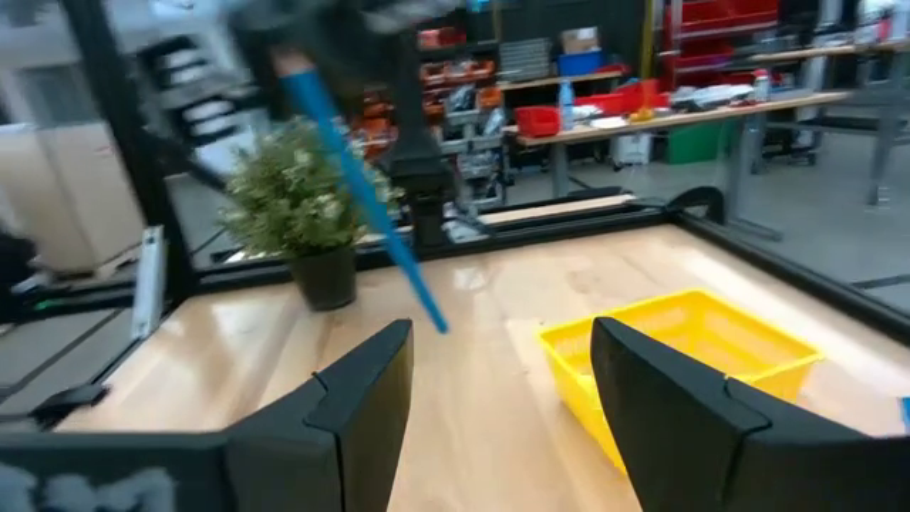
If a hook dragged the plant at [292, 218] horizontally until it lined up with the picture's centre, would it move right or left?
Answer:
right
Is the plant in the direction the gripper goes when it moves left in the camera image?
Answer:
yes
